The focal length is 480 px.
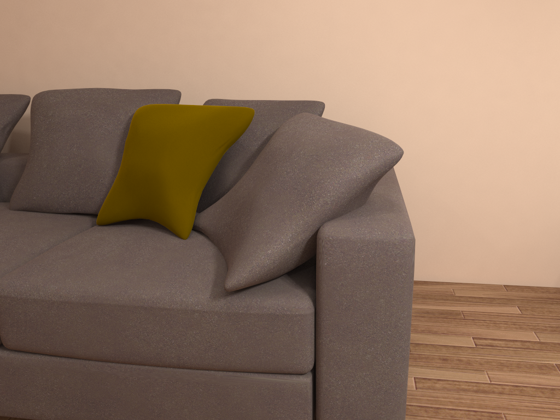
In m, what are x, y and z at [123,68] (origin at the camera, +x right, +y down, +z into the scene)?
(-0.88, -0.80, 2.74)

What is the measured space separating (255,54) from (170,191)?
115cm

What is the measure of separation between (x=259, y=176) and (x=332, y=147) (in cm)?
28

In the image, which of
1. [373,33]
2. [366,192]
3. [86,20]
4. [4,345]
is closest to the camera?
[366,192]

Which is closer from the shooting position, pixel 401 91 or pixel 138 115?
pixel 138 115

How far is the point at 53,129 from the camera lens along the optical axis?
2207 millimetres

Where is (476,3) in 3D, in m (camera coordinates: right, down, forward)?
(0.95, -1.01, 2.36)

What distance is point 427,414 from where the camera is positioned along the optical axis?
66.8 inches

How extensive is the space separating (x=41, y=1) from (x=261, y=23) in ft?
4.13

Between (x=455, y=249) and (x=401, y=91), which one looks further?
(x=455, y=249)

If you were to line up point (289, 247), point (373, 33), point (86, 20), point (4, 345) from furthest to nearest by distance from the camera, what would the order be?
point (86, 20) > point (373, 33) > point (4, 345) > point (289, 247)

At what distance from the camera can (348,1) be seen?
8.05ft

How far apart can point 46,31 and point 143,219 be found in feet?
4.68

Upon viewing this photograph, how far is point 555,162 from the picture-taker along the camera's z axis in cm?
250

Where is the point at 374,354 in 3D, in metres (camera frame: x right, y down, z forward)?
(0.26, 0.40, 1.35)

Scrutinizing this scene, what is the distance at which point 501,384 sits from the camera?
185 cm

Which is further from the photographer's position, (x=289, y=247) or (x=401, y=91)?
(x=401, y=91)

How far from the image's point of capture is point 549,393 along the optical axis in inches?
70.7

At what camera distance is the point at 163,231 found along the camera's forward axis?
1875 millimetres

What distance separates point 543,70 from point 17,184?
2.73 metres

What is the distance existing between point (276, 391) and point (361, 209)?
1.96 ft

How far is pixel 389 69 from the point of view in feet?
8.23

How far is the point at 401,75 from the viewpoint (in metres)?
2.51
